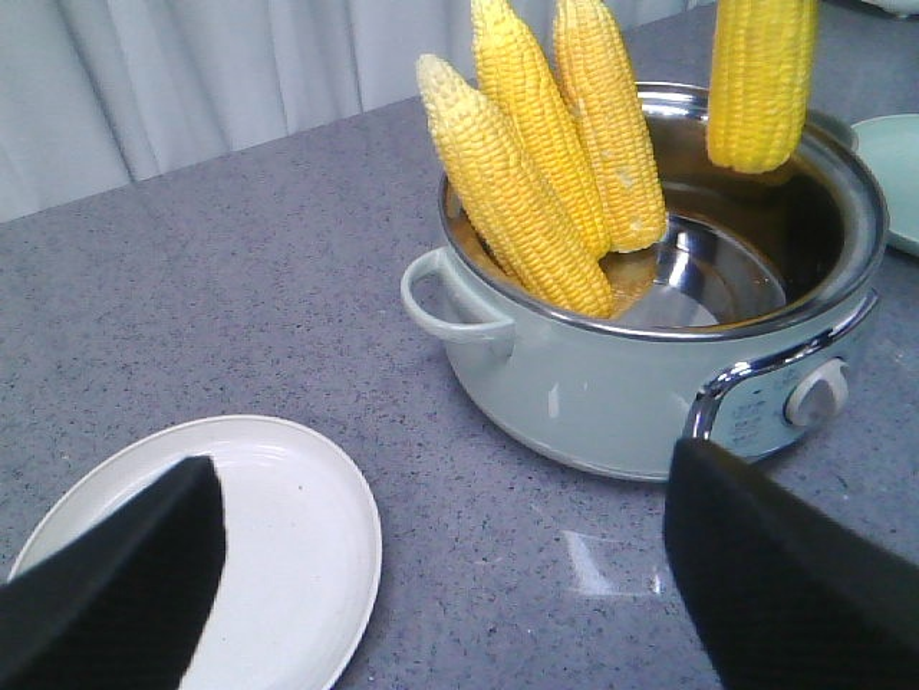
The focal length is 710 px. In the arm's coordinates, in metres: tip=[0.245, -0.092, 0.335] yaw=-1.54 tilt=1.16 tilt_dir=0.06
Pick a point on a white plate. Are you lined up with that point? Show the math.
White plate: at (295, 600)
Spot straight below the gripper: below the image
Error right in the image ~ -0.091 m
Error up in the image ~ 0.093 m
Image right, in the arm's axes = (cos(yaw), sin(yaw)) = (cos(-1.54), sin(-1.54)) = (0.031, -1.000)
Image up, in the arm's axes = (-sin(yaw), cos(yaw)) = (1.000, 0.031)
Move = error right * image right + error up * image up = -0.091 * (0.031, -1.000) + 0.093 * (1.000, 0.031) = (0.090, 0.094) m
Goal = tip + move = (0.245, -0.092) + (0.090, 0.094) = (0.335, 0.002) m
Distance to move = sqrt(0.090**2 + 0.094**2) = 0.130 m
Lined up (within 0.02 m)? 0.130 >= 0.02, so no
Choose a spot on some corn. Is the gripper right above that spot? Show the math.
Corn: at (511, 204)
Spot straight below the gripper: below the image
Error right in the image ~ 0.032 m
Error up in the image ~ 0.246 m
Image right, in the arm's axes = (cos(yaw), sin(yaw)) = (cos(-1.54), sin(-1.54)) = (0.031, -1.000)
Image up, in the arm's axes = (-sin(yaw), cos(yaw)) = (1.000, 0.031)
Move = error right * image right + error up * image up = 0.032 * (0.031, -1.000) + 0.246 * (1.000, 0.031) = (0.247, -0.024) m
Goal = tip + move = (0.245, -0.092) + (0.247, -0.024) = (0.492, -0.116) m
Distance to move = sqrt(0.247**2 + (-0.024)**2) = 0.248 m
Lined up (within 0.02 m)? 0.248 >= 0.02, so no
